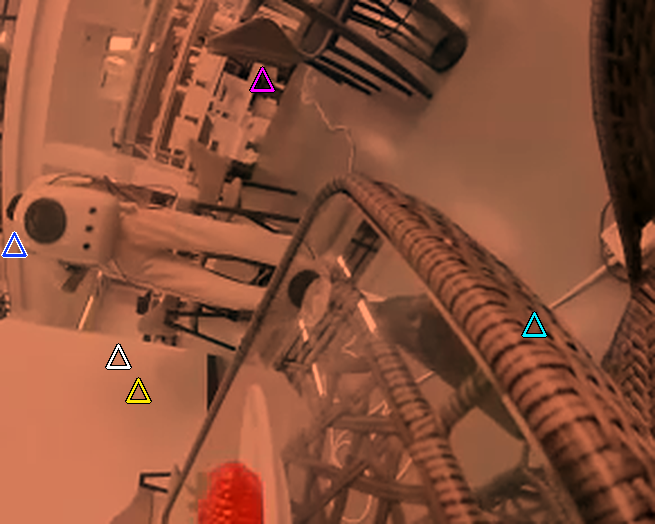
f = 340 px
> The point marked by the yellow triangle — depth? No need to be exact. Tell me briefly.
The camera is 2.1 metres from the point marked by the yellow triangle.
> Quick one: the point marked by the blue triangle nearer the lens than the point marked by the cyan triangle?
Nope.
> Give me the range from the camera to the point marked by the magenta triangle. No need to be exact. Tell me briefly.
That's 3.5 metres.
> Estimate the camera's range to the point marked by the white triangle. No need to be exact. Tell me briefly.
About 2.2 metres.
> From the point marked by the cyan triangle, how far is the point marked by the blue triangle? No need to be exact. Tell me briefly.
Roughly 4.5 metres in a straight line.
